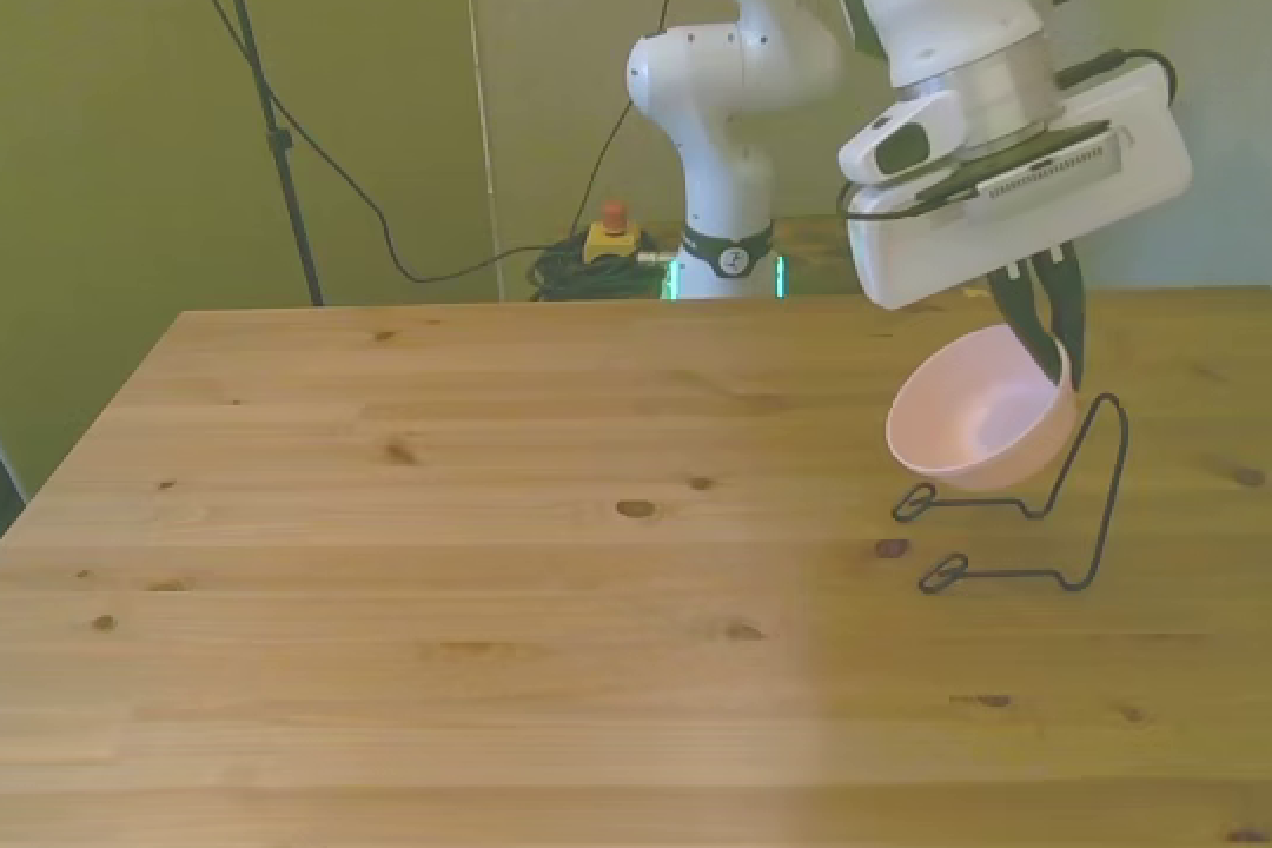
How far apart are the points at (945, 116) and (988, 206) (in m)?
0.07
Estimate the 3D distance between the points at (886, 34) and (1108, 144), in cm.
14.5
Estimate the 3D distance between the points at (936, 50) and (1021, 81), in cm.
4.9
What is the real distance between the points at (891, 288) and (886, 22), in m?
0.15
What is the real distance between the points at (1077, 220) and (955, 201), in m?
0.07
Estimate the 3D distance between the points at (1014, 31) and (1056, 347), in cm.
19.6
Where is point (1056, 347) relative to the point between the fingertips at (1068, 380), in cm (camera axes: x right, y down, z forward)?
-1.6, -2.1, -1.6
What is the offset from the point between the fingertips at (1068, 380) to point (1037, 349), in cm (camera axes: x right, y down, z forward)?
-2.5, -2.0, -1.1
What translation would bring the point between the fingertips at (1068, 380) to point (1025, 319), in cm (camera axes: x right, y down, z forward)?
-3.7, -3.8, -2.0
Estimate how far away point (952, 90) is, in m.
0.52
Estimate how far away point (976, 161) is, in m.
0.55
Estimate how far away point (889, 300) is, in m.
0.58
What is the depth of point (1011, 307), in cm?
58.8
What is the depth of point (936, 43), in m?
0.52
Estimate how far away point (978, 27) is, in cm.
51.0
